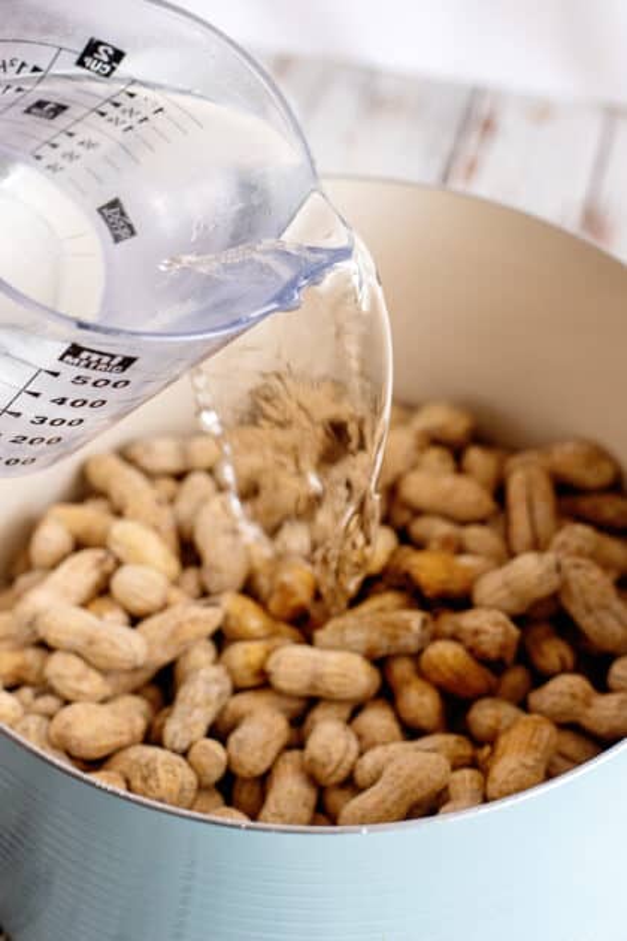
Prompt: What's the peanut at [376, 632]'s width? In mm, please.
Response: 15 mm.

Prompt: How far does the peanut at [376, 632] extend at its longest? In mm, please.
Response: 37 mm.

